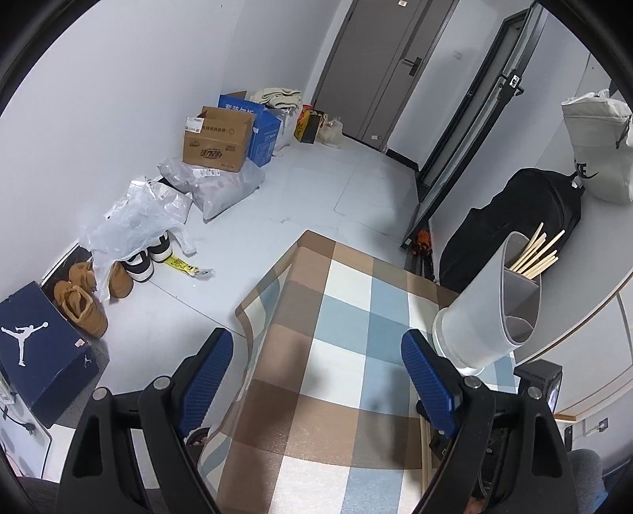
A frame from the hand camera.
Between the point at (226,68) and the point at (323,70), the greater distance from the camera belongs to the point at (323,70).
Looking at the point at (511,184) and the point at (438,159), the one further back is the point at (438,159).
Measured from the camera, the point at (314,102) is 2.0 meters away.
For the point at (452,356) versus the point at (410,163), the deeper object is the point at (410,163).
